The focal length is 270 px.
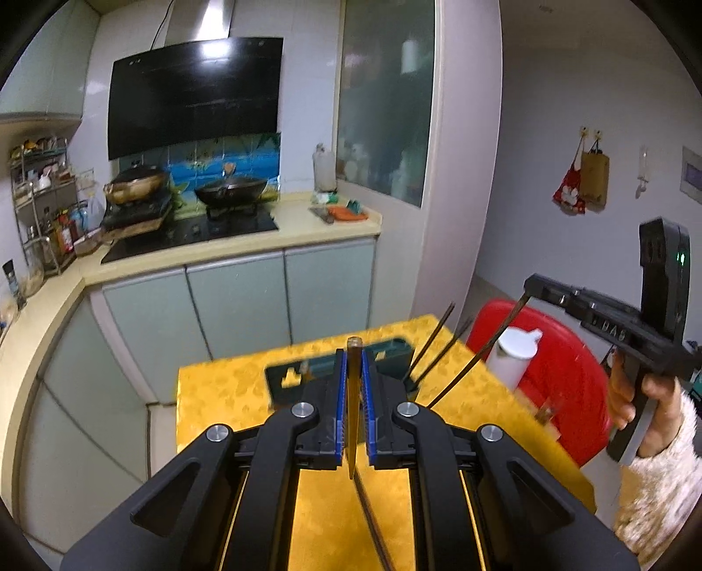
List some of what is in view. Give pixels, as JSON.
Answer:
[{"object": "brown wooden chopstick", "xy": [353, 395]}]

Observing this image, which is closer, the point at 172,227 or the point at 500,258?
the point at 172,227

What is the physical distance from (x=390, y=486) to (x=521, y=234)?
82.82 inches

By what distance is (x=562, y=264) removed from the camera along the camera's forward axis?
59.43 inches

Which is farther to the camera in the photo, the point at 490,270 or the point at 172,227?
the point at 490,270

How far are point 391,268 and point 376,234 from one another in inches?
6.05

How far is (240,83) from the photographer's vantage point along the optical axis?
871 millimetres

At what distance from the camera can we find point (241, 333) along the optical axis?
3.392 feet

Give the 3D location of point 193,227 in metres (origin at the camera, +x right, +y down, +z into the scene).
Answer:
(-0.654, -0.270, 0.973)

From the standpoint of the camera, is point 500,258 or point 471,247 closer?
point 471,247

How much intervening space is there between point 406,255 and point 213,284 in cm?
70.6

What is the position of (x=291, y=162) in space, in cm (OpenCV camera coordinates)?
(-31.3, -69.1, 130.4)

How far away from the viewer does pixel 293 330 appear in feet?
3.76

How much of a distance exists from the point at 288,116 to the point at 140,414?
165.0cm

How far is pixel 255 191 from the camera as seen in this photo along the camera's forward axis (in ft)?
3.26

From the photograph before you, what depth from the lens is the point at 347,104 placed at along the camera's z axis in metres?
1.13

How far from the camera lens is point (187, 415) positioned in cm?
40.5

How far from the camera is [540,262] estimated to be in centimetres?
169.1
